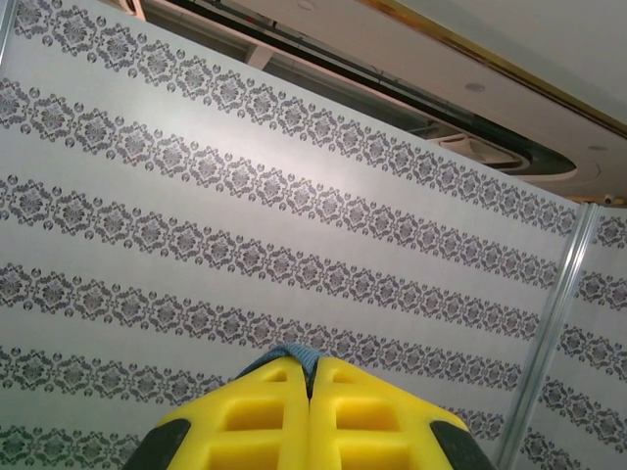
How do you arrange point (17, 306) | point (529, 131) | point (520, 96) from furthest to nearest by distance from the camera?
point (529, 131), point (520, 96), point (17, 306)

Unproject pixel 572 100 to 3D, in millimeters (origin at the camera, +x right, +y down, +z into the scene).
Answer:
(1847, -959, 2649)

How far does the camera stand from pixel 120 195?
62.8cm

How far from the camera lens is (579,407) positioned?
2.743 ft

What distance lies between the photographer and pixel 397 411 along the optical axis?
0.224 ft

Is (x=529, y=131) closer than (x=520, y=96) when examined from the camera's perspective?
No

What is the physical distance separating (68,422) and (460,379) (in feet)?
2.662

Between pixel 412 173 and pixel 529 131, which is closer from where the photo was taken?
pixel 412 173

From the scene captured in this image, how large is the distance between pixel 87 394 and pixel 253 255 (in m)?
0.371

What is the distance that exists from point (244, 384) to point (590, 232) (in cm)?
107.0

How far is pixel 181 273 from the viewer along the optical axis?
67.8cm

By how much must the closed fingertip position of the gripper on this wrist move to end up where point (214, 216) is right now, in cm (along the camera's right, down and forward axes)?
(-16.5, -7.2, 58.7)

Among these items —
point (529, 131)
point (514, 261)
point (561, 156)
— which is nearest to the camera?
point (514, 261)

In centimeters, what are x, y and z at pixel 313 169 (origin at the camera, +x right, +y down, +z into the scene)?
(1.1, -12.8, 72.4)

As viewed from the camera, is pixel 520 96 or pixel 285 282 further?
pixel 520 96

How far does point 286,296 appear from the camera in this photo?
2.449 ft

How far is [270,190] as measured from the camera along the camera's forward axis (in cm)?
70.5

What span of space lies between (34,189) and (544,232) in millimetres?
1029

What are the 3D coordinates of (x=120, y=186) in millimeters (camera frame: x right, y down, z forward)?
(-304, -85, 626)

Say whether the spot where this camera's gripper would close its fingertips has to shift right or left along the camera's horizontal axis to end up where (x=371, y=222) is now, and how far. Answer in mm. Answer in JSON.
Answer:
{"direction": "right", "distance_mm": 129}

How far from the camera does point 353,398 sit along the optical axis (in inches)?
2.83

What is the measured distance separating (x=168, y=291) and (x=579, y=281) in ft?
3.001

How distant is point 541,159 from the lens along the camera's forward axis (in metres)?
3.708

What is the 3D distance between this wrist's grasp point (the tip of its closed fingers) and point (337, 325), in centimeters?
71.3

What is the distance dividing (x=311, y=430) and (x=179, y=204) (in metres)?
0.642

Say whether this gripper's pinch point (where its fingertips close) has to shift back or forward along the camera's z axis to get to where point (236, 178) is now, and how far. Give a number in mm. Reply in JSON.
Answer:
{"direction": "forward", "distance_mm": 590}

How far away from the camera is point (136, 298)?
660 mm
